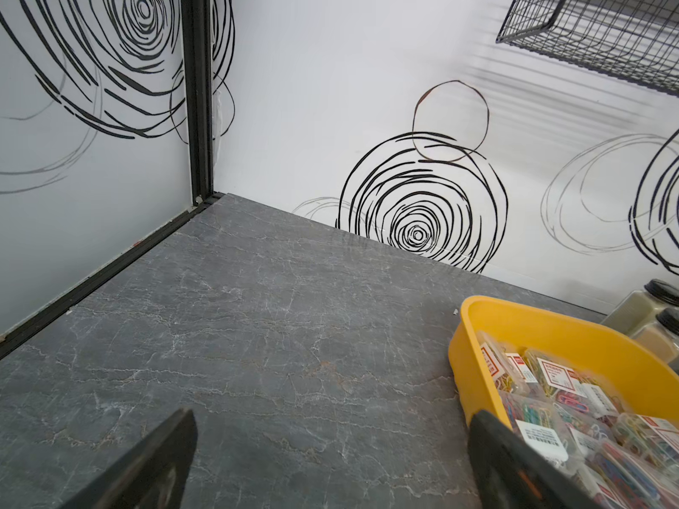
Q: The spot at pixel column 377, row 137 or the spot at pixel column 126, row 366, which one's closer? Reply in plain English.
A: In the depth comparison of the spot at pixel column 126, row 366 and the spot at pixel column 377, row 137, the closer one is the spot at pixel column 126, row 366.
Q: For this image, determine the depth of the spot at pixel column 102, row 298. [centimetres] Reply in plain English.
A: From the viewpoint of this photo, the spot at pixel column 102, row 298 is 29.7 cm away.
Q: Distance of the spot at pixel column 534, row 292 relative to the spot at pixel column 405, row 130 (centimetres)? Reply in plain English.
A: The spot at pixel column 405, row 130 and the spot at pixel column 534, row 292 sit about 36.7 cm from each other.
Q: quick q: the spot at pixel column 405, row 130 under 30 cm from the cam? Reply YES or NO.
A: NO
Q: In terms of depth, which comes first from the camera: the spot at pixel column 534, row 292 or the spot at pixel column 425, row 486? Reply in plain English.
A: From the camera's viewpoint, the closer of the spot at pixel column 534, row 292 and the spot at pixel column 425, row 486 is the spot at pixel column 425, row 486.
Q: From this vantage point, how far off is the spot at pixel column 628, row 418 (centimetres)? Reply in plain English.
A: The camera depth at the spot at pixel column 628, row 418 is 28.7 cm.
Q: Can you estimate how far the spot at pixel column 425, row 486 is from the spot at pixel column 102, row 298 (centimetres)? Reply in plain English.
A: A string stretched from the spot at pixel column 102, row 298 to the spot at pixel column 425, row 486 would measure 35.7 cm.
